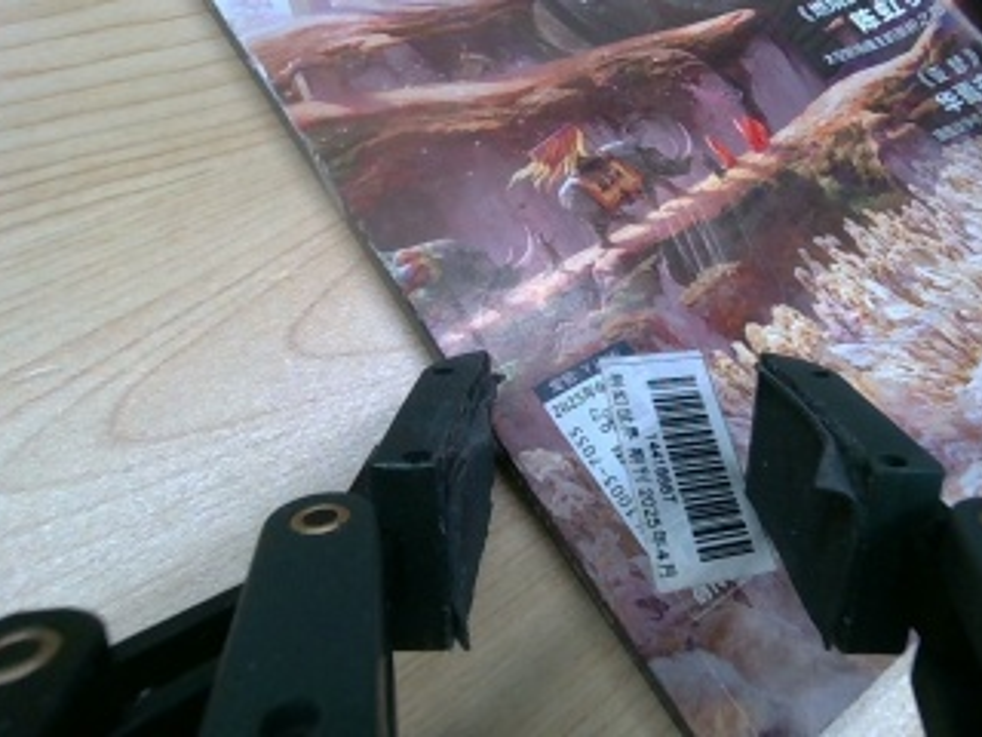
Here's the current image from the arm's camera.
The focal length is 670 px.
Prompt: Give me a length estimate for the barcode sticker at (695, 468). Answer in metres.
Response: The actual length of the barcode sticker at (695, 468) is close to 0.035 m.

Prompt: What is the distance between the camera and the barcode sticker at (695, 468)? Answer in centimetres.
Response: The barcode sticker at (695, 468) is at a depth of 9.8 cm.

